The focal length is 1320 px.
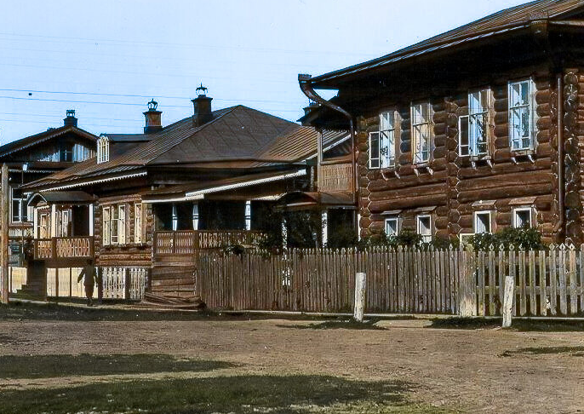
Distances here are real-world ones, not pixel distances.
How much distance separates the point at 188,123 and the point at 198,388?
161 ft

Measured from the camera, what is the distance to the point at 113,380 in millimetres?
13542

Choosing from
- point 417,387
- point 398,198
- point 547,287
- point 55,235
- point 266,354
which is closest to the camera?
point 417,387

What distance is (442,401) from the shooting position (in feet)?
37.3

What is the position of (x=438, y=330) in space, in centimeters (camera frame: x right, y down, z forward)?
(256, 217, 2324)

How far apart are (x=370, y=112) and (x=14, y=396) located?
25572mm

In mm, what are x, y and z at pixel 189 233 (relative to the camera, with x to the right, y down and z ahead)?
(-3231, 845, 41413)

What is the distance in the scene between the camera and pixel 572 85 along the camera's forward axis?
2928 cm

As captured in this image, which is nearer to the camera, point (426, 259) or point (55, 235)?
point (426, 259)

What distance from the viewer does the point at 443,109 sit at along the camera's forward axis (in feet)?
109

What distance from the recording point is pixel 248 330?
24.3m

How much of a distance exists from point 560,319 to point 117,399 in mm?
14317

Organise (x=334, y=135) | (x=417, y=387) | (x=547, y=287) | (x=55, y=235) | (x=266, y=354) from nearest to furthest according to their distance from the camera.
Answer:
(x=417, y=387)
(x=266, y=354)
(x=547, y=287)
(x=334, y=135)
(x=55, y=235)

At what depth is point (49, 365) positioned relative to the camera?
628 inches

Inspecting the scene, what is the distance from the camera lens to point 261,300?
33.7m

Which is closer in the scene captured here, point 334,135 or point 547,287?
point 547,287

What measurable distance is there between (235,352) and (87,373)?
13.1 feet

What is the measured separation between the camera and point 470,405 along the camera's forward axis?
1111 centimetres

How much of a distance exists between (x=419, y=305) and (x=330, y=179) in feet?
40.6

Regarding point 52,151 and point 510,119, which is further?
point 52,151

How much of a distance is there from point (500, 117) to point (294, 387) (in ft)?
64.4

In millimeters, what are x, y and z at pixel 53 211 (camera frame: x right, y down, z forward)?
(-11303, 226, 62031)

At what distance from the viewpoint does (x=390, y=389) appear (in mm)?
12436
